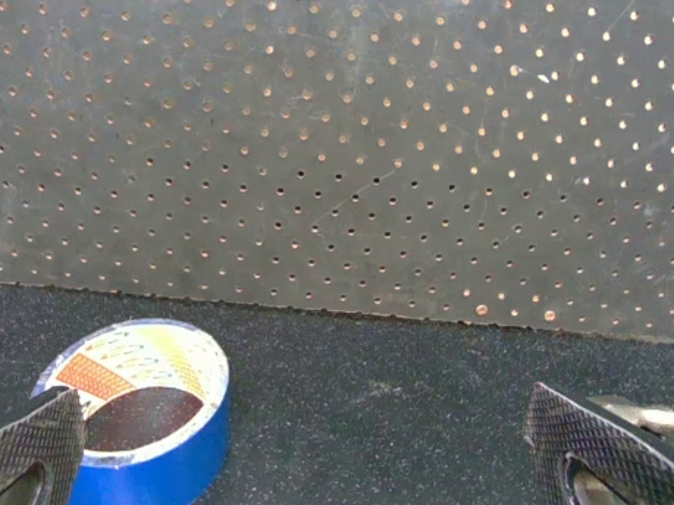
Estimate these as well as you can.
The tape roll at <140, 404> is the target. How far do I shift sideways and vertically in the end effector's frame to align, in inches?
left: 3.9 in; down: 5.5 in
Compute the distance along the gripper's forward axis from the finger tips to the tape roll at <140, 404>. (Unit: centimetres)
~12.7 cm
